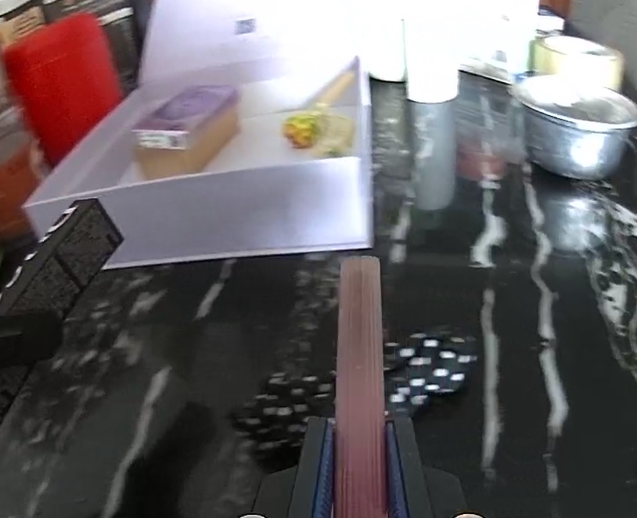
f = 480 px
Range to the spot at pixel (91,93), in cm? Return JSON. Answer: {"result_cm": 37.7}
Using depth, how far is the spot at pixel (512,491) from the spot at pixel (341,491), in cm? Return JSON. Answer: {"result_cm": 9.1}
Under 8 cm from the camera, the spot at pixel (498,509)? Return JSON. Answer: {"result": false}
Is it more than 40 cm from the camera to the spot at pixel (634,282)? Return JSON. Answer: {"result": false}
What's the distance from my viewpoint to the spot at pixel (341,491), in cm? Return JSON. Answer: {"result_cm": 10.3}
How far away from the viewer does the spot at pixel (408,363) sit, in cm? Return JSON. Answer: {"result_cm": 18.2}
